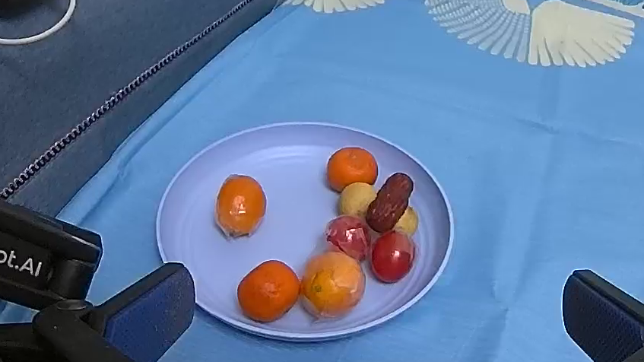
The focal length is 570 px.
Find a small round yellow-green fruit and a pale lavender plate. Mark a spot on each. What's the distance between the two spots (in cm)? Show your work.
Small round yellow-green fruit: at (356, 196), depth ≈ 39.6 cm
Pale lavender plate: at (284, 154), depth ≈ 44.6 cm
Offset in the image plane ≈ 6.5 cm
Depth offset = 44.6 - 39.6 = 5.0 cm
Total distance = √(offset in the image plane² + depth offset²) = √(6.5² + 5.0²) = 8.2 cm
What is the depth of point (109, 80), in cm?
42.2
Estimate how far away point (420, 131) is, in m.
0.501
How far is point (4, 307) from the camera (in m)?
0.291
